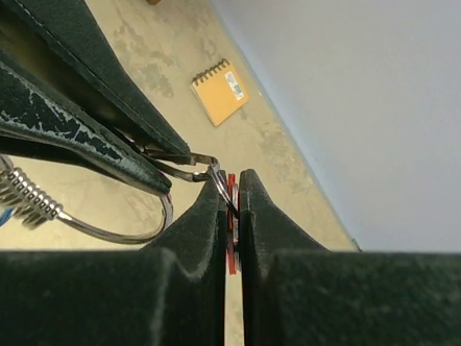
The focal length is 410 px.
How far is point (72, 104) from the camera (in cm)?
10.1
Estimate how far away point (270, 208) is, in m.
0.103
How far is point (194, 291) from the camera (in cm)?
4.6
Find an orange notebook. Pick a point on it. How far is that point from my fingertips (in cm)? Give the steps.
Where the fingertips would meet: at (234, 176), depth ≈ 15.0 cm
Orange notebook: at (220, 90), depth ≈ 69.0 cm
Forward = object depth - fingertip depth = 69.0 - 15.0 = 54.0 cm
Right of the fingertips ≈ -2.7 cm
Down from the fingertips ≈ -8.7 cm
Distance = √(forward² + right² + down²) = √(54.0² + (-2.7)² + (-8.7)²) = 54.8 cm
